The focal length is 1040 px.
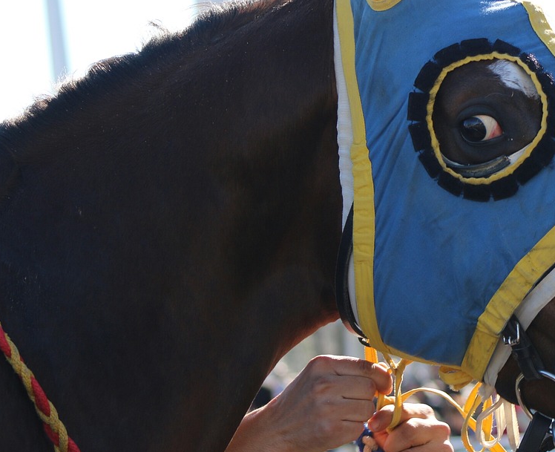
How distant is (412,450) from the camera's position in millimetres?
2224

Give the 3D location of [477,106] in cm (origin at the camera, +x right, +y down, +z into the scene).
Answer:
(36, -22, 185)

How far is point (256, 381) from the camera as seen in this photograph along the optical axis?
6.51ft

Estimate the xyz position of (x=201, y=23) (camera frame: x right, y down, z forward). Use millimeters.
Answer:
(-155, -413, 2118)

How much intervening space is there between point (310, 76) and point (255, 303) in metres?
0.45

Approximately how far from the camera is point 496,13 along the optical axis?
6.22ft

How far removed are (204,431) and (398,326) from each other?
0.40 metres

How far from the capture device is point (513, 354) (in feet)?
6.13

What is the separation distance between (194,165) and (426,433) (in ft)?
2.57

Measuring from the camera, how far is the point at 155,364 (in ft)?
6.13

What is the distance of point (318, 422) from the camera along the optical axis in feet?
6.85

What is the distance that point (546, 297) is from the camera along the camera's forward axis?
1.80 meters

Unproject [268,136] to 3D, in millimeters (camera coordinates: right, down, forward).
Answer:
(-16, -169, 1955)

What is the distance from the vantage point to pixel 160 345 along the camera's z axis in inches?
73.7

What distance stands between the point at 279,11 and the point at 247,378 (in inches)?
28.6

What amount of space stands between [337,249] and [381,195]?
0.47 ft

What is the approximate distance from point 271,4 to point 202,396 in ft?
2.60

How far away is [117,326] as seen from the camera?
1851mm
